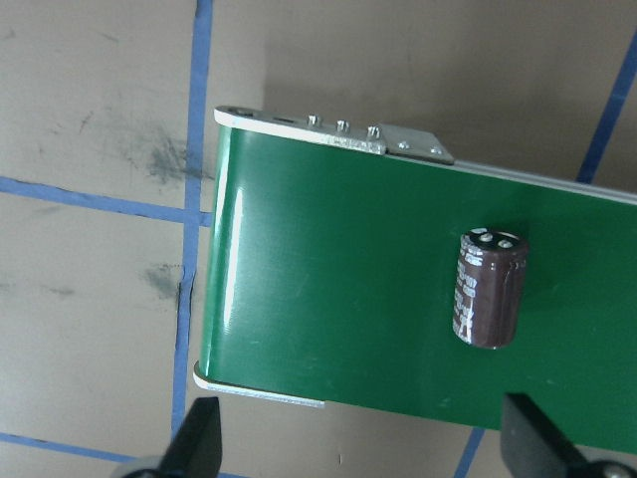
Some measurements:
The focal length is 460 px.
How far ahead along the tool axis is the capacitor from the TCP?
0.053 metres.
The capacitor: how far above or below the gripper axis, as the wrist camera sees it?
Up by 0.044 metres.
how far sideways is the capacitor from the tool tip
Right by 0.065 metres.
